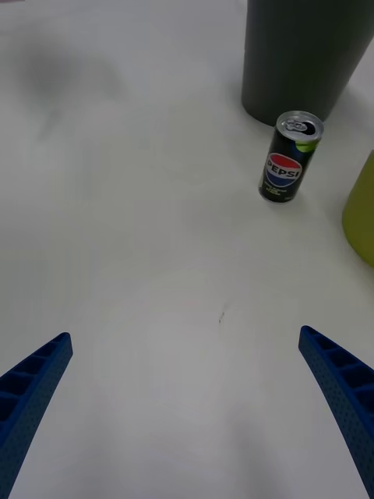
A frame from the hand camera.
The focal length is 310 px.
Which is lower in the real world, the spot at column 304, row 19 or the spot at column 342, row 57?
The spot at column 342, row 57.
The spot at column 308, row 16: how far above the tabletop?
15.8 cm.
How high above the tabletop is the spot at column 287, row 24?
14.6 cm.
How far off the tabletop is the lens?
30.4 cm.
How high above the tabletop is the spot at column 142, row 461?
0.0 cm.
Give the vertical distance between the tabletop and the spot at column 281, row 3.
16.4 cm.
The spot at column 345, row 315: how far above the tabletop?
0.0 cm.
